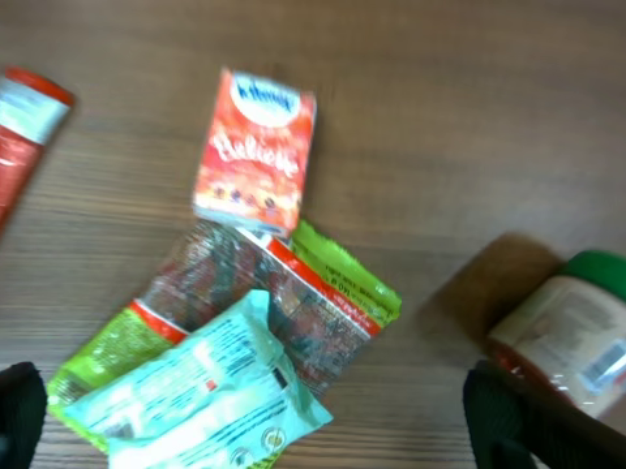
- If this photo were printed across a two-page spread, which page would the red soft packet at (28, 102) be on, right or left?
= left
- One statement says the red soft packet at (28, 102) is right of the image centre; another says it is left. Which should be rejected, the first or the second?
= the first
